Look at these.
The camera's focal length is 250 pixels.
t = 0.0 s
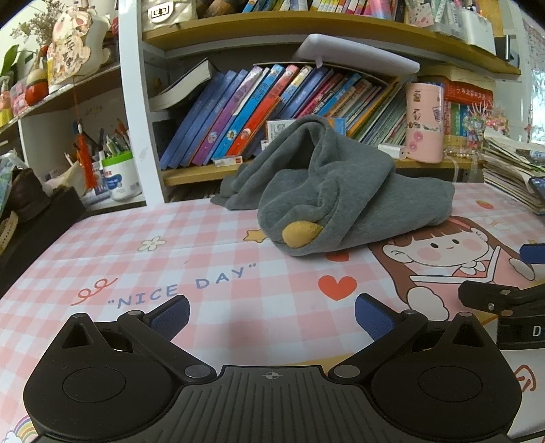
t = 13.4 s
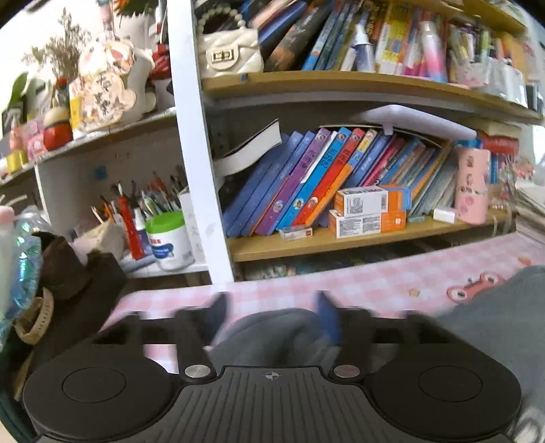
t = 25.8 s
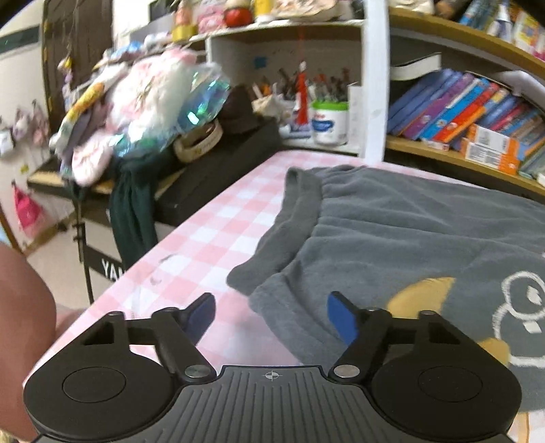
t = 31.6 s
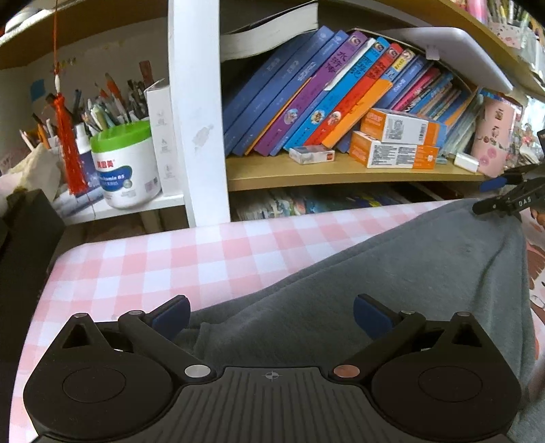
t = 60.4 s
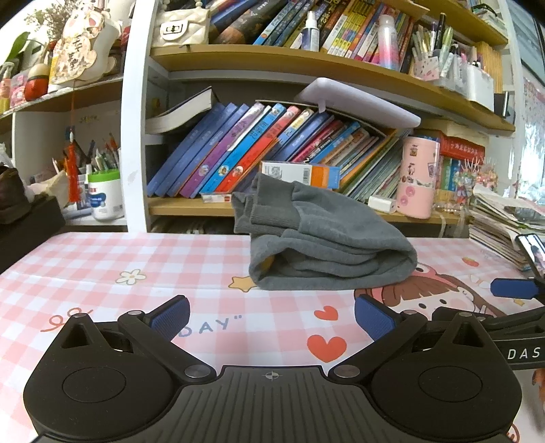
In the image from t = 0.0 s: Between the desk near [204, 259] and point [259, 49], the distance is 45.6 cm.
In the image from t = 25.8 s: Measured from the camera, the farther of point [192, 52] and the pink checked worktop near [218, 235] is point [192, 52].
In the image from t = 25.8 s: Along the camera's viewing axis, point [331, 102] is 52.9 cm out.
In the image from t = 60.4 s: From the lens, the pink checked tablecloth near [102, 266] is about 28.4 cm away.
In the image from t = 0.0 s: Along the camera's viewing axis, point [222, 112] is 44.5 cm out.
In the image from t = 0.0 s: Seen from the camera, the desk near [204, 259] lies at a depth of 26.2 cm.
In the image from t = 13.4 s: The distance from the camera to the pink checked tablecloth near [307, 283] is 39.2 cm.
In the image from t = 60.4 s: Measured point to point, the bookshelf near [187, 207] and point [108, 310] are 25.5 cm apart.
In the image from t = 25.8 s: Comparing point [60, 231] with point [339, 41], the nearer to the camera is point [339, 41].
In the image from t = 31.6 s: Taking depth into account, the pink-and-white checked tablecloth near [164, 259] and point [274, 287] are 11.2 cm apart.
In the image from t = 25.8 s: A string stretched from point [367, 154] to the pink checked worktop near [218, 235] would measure 35.4 cm.
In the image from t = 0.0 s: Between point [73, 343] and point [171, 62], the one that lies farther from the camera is point [171, 62].
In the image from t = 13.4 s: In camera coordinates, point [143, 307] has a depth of 36.6 cm.
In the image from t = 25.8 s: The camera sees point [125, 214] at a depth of 32.8 cm.
